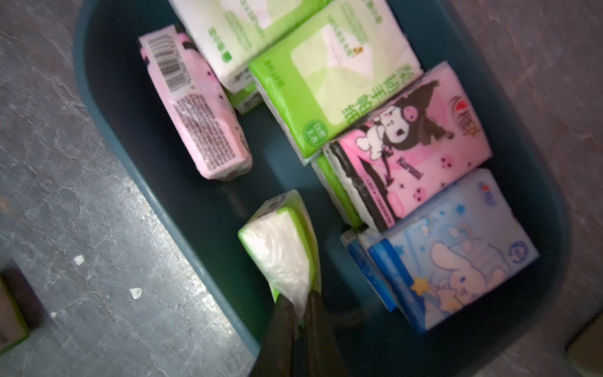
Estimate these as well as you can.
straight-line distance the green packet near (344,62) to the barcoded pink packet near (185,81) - 3.1 inches.
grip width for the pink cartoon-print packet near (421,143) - 2.0 inches.
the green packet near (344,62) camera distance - 4.1 inches.
